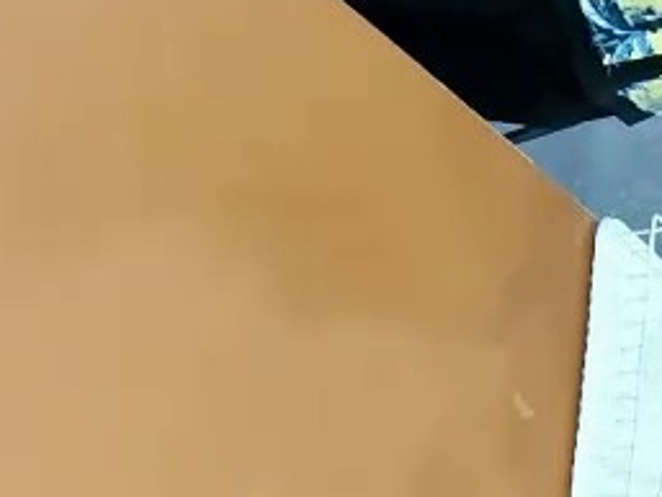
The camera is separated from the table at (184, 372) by 0.505 m.
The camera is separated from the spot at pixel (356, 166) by 0.635 m.
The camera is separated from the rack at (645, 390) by 0.976 m.
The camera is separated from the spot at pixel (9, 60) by 0.439 m.
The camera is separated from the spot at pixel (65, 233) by 0.457 m.
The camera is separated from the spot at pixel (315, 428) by 0.582 m.
